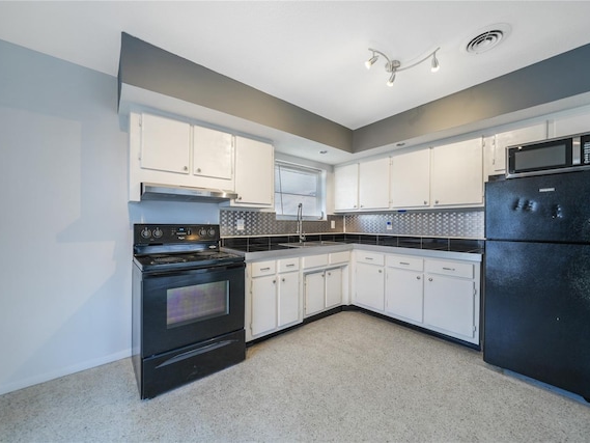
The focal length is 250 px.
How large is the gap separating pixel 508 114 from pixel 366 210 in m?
1.76

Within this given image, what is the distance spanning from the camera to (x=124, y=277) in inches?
86.6

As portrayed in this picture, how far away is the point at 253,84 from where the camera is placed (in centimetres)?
231

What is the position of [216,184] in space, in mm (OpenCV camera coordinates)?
(-762, -358, 2413)

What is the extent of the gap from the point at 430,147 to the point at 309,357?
259 cm

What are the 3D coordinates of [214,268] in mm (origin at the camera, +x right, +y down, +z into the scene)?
(-651, 377, 2009)

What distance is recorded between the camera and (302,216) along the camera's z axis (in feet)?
12.0

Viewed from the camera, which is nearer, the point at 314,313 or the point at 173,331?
the point at 173,331

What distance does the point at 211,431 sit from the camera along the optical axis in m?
1.46

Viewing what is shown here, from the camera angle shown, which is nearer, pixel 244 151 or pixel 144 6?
pixel 144 6

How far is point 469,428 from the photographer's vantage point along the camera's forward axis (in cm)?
148

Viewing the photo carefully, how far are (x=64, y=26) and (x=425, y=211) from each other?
3.70 m

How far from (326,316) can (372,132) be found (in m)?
2.39

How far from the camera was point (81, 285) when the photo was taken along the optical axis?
2023 mm

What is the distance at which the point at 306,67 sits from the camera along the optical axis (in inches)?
81.4

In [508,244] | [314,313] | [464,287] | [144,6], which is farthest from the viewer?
[314,313]

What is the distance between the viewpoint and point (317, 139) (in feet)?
9.64

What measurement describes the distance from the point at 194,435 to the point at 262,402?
445mm

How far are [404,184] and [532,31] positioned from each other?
1.66m

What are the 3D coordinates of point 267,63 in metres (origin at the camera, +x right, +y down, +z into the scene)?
(-0.23, -1.27, 2.02)

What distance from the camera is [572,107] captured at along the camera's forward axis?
6.66 ft

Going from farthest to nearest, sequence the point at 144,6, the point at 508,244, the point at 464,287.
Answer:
1. the point at 464,287
2. the point at 508,244
3. the point at 144,6

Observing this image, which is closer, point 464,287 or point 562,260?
point 562,260
